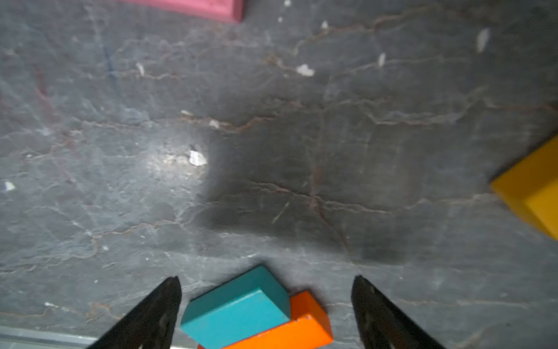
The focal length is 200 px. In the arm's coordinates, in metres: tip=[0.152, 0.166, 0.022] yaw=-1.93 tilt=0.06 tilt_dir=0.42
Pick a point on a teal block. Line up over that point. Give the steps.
Teal block: pixel (247, 307)
Going straight down, the gripper lands at: (273, 257)
Gap right in the picture ~ -0.013 m
Gap up in the picture ~ -0.021 m
Picture right, in the arm's axes = (cos(yaw), sin(yaw)) = (cos(-1.93), sin(-1.93)) = (-0.352, -0.936)
Picture up, in the arm's axes = (-sin(yaw), cos(yaw)) = (0.936, -0.352)
Move = gap right * picture right + gap up * picture up = -0.013 * (-0.352, -0.936) + (-0.021) * (0.936, -0.352) = (-0.015, 0.020) m
Target = tip + move = (0.152, 0.166) + (-0.015, 0.020) = (0.137, 0.186) m
Length of the move = sqrt((-0.015)**2 + 0.020**2) = 0.025 m
Lined up before moving (within 0.02 m)? 0.025 >= 0.02, so no
